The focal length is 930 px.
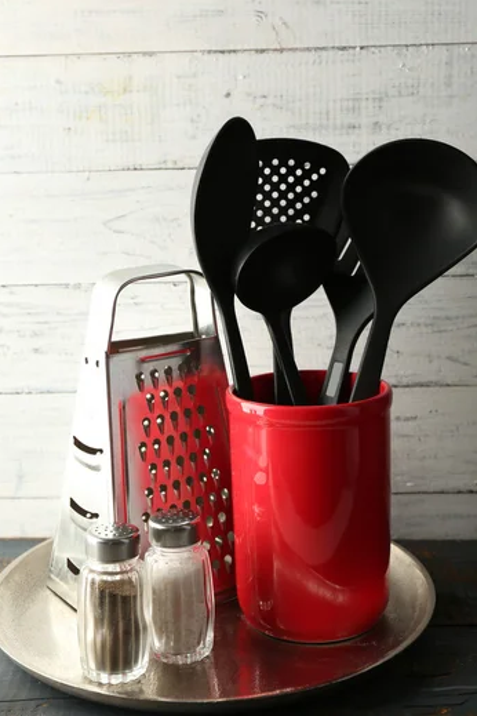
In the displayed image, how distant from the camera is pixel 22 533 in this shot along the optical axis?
1079 millimetres

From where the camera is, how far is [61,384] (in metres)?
1.05

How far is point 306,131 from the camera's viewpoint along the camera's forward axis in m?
0.99

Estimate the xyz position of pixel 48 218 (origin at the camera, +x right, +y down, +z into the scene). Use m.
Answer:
(-0.21, -0.15, 1.01)

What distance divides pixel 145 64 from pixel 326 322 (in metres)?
0.34

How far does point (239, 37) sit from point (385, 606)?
588 millimetres

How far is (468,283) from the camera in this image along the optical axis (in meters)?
1.01

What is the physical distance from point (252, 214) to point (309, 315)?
24cm

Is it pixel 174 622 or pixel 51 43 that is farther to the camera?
pixel 51 43

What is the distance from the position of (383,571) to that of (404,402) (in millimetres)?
280

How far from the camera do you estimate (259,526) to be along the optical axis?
78 cm

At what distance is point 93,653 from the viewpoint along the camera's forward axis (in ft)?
2.36

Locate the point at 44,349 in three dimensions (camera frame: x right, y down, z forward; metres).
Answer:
(-0.22, -0.01, 1.04)

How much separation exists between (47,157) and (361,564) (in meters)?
0.55

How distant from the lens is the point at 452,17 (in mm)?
961

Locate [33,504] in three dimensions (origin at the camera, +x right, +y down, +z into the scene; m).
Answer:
(-0.24, 0.17, 1.07)

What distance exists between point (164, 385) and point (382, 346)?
0.21 m

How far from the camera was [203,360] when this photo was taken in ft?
2.85

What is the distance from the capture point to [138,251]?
1015mm

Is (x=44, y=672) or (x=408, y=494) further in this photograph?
(x=408, y=494)

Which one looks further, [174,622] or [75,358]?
[75,358]
